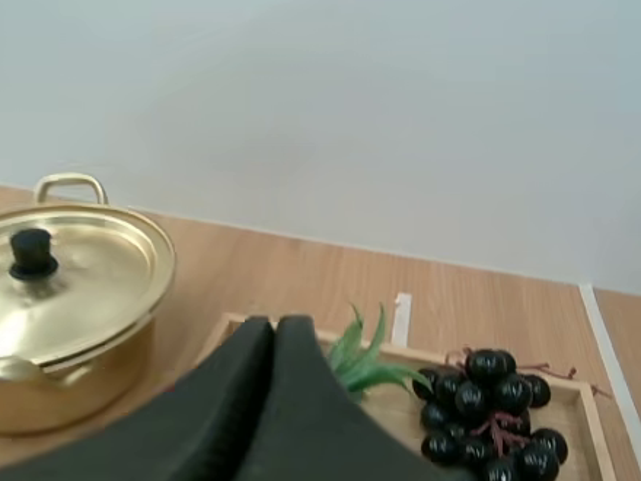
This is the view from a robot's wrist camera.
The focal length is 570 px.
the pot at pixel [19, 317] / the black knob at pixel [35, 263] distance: 37 mm
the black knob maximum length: 31 mm
